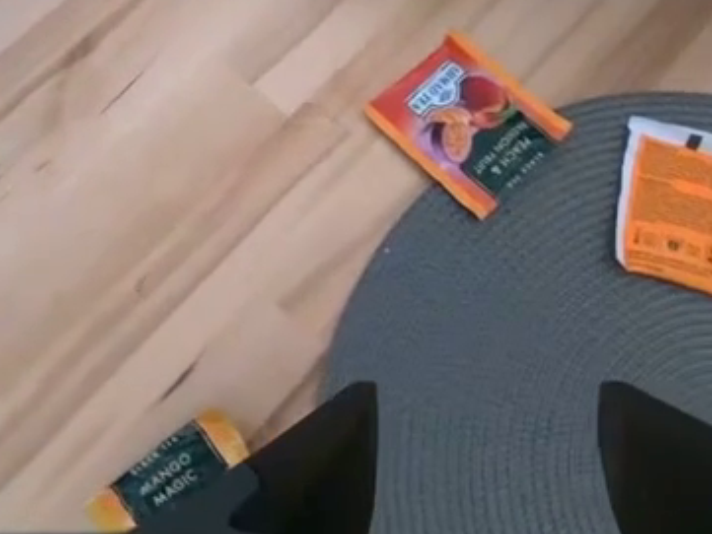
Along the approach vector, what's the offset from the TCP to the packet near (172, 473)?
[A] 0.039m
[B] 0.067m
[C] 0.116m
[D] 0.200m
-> [C] 0.116m
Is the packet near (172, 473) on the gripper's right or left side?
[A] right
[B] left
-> [B] left
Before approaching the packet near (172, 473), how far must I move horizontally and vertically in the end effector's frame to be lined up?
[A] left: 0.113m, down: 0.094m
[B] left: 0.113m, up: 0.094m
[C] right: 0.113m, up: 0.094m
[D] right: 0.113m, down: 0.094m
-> [A] left: 0.113m, down: 0.094m
